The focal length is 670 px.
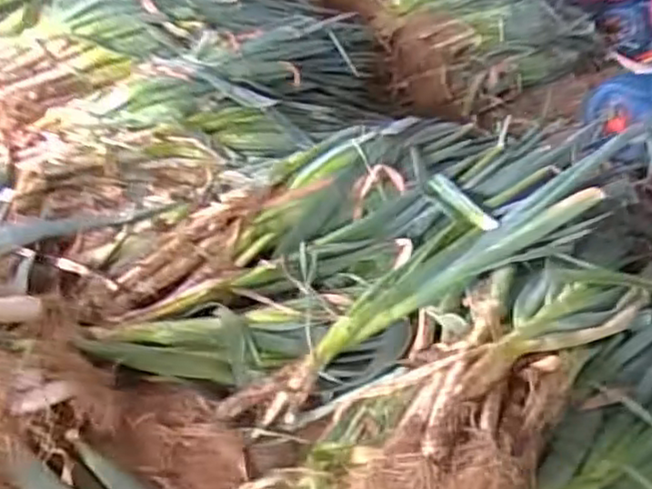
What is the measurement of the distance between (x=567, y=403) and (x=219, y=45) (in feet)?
4.078

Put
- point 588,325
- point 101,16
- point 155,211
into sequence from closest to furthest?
1. point 588,325
2. point 155,211
3. point 101,16

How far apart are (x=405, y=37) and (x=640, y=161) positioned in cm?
83.0

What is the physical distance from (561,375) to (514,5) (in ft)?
5.809

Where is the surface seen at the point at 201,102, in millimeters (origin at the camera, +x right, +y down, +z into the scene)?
(-283, -327, 1568)

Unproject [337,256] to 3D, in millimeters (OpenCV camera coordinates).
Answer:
(22, 21, 1158)

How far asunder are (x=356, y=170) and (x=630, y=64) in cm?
156.8

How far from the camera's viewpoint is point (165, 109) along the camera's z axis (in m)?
1.516

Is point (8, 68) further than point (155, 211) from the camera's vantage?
Yes

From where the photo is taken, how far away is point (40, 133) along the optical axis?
153.2 cm

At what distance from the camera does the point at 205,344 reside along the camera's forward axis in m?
1.079

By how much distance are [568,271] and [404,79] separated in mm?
1176

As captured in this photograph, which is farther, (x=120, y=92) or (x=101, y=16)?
(x=101, y=16)

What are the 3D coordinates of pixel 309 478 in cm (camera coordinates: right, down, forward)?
(-1.9, 29.1, 84.3)

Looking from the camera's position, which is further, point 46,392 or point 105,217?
point 105,217

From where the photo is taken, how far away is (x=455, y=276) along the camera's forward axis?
1.039 meters

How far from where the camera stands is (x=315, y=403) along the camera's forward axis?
1.030m

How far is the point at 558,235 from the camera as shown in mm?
1066

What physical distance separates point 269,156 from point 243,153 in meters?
0.080

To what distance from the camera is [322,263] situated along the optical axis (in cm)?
115.2

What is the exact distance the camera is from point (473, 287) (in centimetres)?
103.4

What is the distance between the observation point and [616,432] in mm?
804

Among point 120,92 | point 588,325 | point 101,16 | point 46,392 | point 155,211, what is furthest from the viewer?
point 101,16
